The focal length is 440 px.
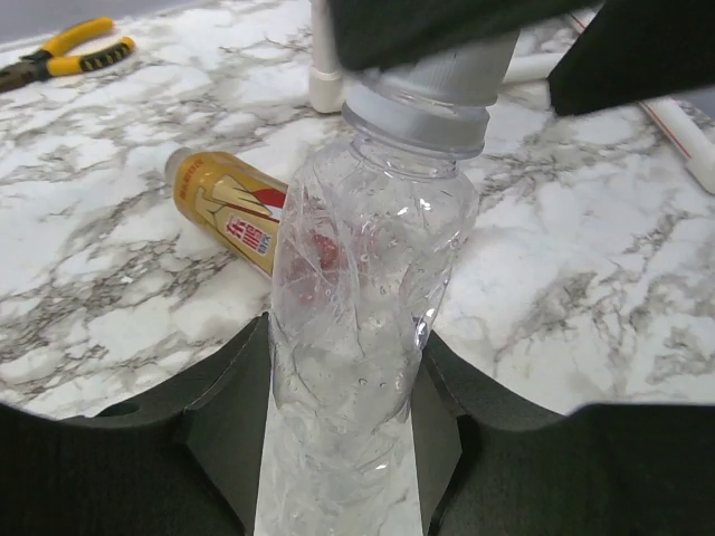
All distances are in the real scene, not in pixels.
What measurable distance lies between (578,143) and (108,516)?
0.524m

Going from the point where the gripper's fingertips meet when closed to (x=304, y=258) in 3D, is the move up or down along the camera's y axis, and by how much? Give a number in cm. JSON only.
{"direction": "up", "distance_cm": 2.3}

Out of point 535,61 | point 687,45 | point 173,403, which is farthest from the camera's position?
point 535,61

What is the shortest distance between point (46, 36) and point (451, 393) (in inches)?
22.98

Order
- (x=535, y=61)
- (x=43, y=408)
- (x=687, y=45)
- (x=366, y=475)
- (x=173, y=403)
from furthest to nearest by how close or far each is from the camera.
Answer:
(x=535, y=61) → (x=43, y=408) → (x=366, y=475) → (x=687, y=45) → (x=173, y=403)

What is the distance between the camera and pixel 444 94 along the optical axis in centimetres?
8.3

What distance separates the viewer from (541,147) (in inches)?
18.14

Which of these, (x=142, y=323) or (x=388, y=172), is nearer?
(x=388, y=172)

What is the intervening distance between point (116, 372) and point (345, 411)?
0.251m

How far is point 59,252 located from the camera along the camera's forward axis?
342 millimetres

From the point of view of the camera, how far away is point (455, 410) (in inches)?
3.06

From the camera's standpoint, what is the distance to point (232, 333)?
329 mm

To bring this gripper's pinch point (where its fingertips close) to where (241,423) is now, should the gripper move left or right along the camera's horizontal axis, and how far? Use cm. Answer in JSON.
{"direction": "left", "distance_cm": 2.1}

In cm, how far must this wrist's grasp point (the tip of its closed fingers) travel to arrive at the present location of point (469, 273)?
25.0

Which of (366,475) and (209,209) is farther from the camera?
(209,209)

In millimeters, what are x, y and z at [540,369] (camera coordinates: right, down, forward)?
(141, 75, 343)

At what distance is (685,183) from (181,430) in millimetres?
556

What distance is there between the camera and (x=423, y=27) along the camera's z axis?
75mm

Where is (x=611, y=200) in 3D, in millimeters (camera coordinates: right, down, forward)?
(252, -74, 437)

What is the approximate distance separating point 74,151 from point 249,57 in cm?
20.5

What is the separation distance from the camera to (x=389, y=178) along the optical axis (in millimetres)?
98

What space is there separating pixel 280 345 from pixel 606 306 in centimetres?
34.5

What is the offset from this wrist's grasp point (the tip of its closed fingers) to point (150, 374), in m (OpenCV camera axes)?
(-0.142, 0.053, 0.158)

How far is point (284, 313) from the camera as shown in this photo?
0.399 feet

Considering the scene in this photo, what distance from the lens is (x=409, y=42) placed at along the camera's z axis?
0.077 m

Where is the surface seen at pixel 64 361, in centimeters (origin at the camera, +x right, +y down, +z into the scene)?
(-20.9, 6.2, 30.5)
